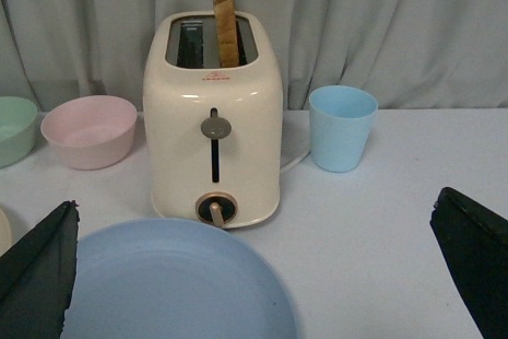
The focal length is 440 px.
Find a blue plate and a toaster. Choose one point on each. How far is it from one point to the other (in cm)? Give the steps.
Blue plate: at (169, 289), depth ≈ 37.1 cm
Toaster: at (213, 117), depth ≈ 35.1 cm
Gap in the image plane ≈ 15.2 cm
Depth gap = 37.1 - 35.1 = 2.0 cm
Distance = sqrt(gap in the image plane^2 + depth gap^2) = sqrt(15.2^2 + 2.0^2) = 15.3 cm
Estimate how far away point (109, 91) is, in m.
0.600
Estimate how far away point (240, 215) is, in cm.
41.4
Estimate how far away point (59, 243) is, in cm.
8.7
